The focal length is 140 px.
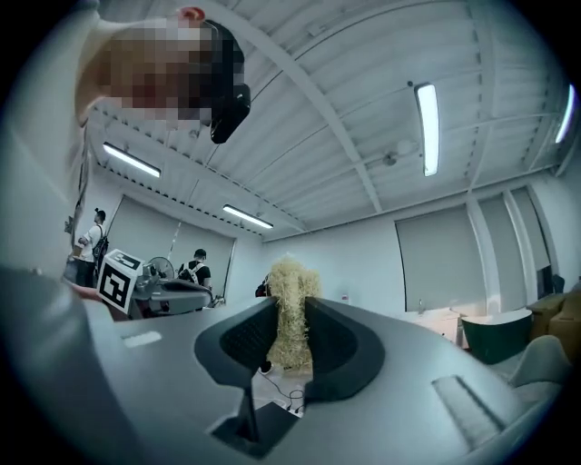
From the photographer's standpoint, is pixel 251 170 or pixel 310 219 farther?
pixel 310 219

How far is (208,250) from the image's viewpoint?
11.662ft

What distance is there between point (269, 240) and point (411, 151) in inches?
162.88

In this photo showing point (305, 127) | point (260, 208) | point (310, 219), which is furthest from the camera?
point (310, 219)

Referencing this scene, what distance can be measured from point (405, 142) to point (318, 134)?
37.18 inches

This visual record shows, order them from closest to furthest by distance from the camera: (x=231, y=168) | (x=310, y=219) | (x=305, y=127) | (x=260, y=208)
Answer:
(x=305, y=127), (x=231, y=168), (x=260, y=208), (x=310, y=219)

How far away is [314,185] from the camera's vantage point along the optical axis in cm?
217.7

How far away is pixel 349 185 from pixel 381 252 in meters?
1.40

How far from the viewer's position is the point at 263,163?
1.79 m

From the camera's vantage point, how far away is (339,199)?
8.092 ft

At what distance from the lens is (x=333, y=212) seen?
2906 mm

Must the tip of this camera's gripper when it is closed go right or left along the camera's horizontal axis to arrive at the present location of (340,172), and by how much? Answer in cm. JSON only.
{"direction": "right", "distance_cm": 67.0}

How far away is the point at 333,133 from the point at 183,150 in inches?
80.13

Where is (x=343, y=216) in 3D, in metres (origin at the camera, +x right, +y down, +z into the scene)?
(1.081, -0.304, 2.886)

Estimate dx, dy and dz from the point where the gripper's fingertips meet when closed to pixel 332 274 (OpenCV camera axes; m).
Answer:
(0.832, 0.899, 2.689)

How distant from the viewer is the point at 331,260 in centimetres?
293.3

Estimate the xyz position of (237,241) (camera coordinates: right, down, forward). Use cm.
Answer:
(-176.1, 33.1, 403.2)

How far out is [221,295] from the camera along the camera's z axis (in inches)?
138.07

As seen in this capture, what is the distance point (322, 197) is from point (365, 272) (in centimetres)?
164.8

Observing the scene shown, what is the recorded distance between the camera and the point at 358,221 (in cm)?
282.3

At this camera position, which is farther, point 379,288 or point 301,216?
point 301,216

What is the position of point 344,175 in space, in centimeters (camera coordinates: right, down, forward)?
(75.3, -82.1, 190.0)

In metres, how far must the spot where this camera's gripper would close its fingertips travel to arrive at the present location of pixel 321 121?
1.64

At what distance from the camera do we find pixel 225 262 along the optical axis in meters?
3.85

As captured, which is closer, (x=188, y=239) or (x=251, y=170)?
(x=251, y=170)

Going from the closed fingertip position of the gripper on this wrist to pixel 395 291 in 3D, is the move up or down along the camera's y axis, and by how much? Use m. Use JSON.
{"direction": "down", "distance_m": 1.028}

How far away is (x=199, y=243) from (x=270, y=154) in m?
3.24
